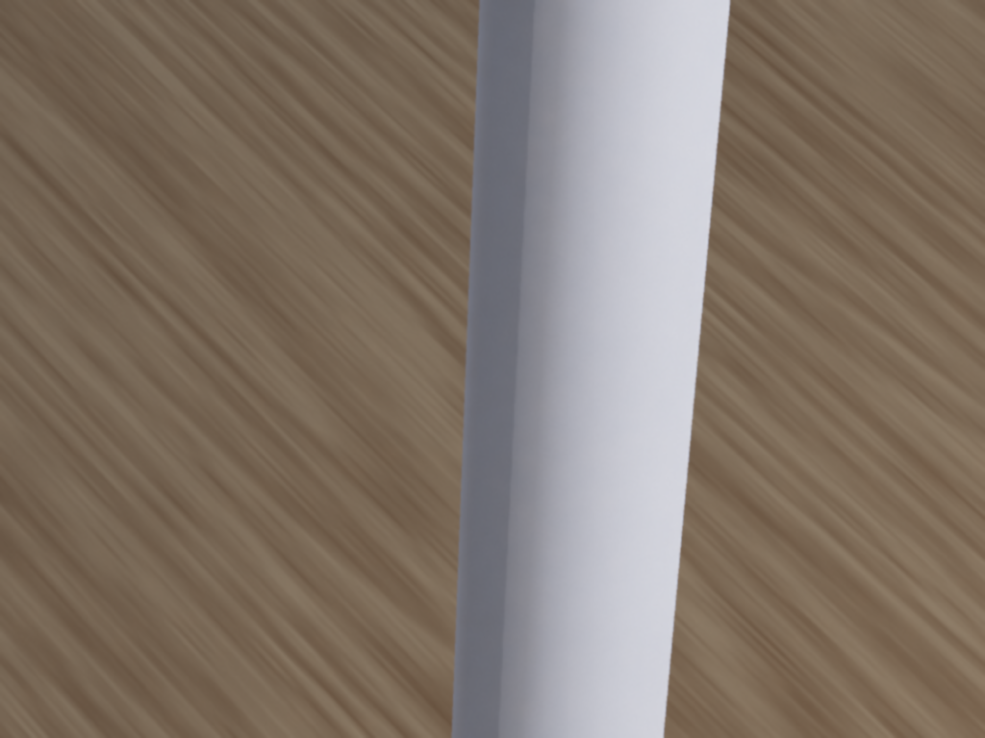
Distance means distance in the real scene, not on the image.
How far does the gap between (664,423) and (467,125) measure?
0.707 meters

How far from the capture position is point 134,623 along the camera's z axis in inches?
53.52

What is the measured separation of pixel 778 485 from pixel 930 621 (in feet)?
0.243

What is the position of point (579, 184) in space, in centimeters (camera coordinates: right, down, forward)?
(1.6, -3.4, 76.0)

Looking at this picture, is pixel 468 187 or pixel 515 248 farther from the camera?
pixel 468 187

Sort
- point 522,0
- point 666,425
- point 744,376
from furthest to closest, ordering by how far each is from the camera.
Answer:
point 744,376, point 666,425, point 522,0

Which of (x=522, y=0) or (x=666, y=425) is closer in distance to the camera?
(x=522, y=0)

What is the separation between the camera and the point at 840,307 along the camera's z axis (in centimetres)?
145.3

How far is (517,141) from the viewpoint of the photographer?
2.496ft

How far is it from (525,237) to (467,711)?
141mm

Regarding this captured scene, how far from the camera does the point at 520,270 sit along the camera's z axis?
2.558 ft

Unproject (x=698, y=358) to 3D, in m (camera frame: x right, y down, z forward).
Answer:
(0.071, -0.003, 1.437)

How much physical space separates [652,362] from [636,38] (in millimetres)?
82

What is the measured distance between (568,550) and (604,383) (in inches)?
1.80

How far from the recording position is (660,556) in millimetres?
839

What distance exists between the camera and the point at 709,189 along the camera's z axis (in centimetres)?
78.1

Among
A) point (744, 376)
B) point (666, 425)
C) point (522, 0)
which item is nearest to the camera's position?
point (522, 0)

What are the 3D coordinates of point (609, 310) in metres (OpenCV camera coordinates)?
(0.022, -0.011, 0.782)

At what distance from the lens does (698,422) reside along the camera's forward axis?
1.418 meters

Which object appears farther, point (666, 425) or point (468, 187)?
point (468, 187)

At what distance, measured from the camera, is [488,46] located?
0.757 meters

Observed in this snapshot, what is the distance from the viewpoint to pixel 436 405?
4.665 feet

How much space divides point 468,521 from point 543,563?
21mm
